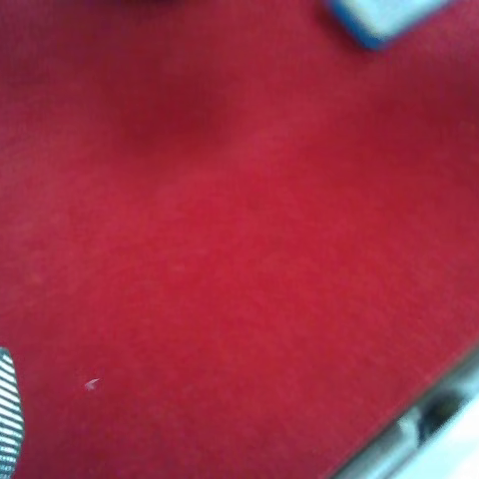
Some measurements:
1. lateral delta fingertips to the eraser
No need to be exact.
right 3 inches
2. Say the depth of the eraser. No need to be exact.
16 inches
